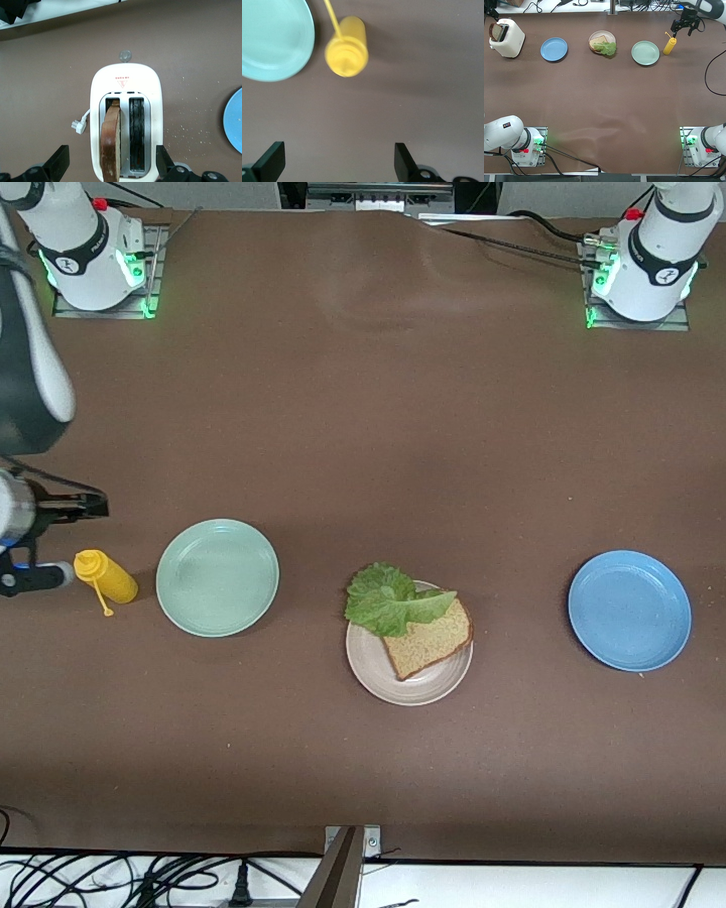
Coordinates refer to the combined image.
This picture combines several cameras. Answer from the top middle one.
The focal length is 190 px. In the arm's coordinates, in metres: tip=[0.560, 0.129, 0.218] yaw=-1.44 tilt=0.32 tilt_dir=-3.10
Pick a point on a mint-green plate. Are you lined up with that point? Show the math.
Mint-green plate: pixel (256, 19)
Where the gripper would land: (350, 61)
Offset right in the image: about -0.165 m
Offset up in the image: about 0.079 m
Image right, in the arm's axes = (cos(yaw), sin(yaw)) = (cos(-1.44), sin(-1.44)) = (0.130, -0.991)
Image up, in the arm's axes = (-sin(yaw), cos(yaw)) = (0.991, 0.130)
Move = offset right * image right + offset up * image up = -0.165 * (0.130, -0.991) + 0.079 * (0.991, 0.130) = (0.057, 0.174) m
New position = tip + move = (0.560, 0.129) + (0.057, 0.174) = (0.617, 0.303) m
Length of the move = sqrt(0.057^2 + 0.174^2) = 0.183 m
Lined up (within 0.02 m)? 0.183 >= 0.02, so no
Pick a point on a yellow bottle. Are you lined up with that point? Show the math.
Yellow bottle: pixel (347, 48)
Where the gripper would land: (350, 61)
Offset right in the image: about 0.003 m
Offset up in the image: about 0.068 m
Image right, in the arm's axes = (cos(yaw), sin(yaw)) = (cos(-1.44), sin(-1.44)) = (0.130, -0.991)
Image up, in the arm's axes = (-sin(yaw), cos(yaw)) = (0.991, 0.130)
Move = offset right * image right + offset up * image up = 0.003 * (0.130, -0.991) + 0.068 * (0.991, 0.130) = (0.068, 0.006) m
New position = tip + move = (0.560, 0.129) + (0.068, 0.006) = (0.628, 0.135) m
Length of the move = sqrt(0.068^2 + 0.006^2) = 0.068 m
Lined up (within 0.02 m)? 0.068 >= 0.02, so no
